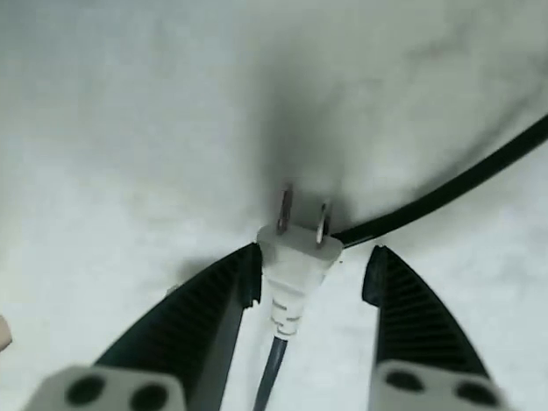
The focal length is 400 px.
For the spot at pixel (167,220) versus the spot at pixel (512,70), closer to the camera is the spot at pixel (512,70).
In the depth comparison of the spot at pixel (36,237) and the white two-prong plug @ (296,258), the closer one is the white two-prong plug @ (296,258).
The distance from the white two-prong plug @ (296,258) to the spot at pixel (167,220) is 0.056 m.
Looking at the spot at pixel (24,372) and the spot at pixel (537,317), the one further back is the spot at pixel (24,372).
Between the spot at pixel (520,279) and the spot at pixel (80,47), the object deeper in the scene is the spot at pixel (520,279).
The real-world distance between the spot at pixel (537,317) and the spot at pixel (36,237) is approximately 0.199 m.
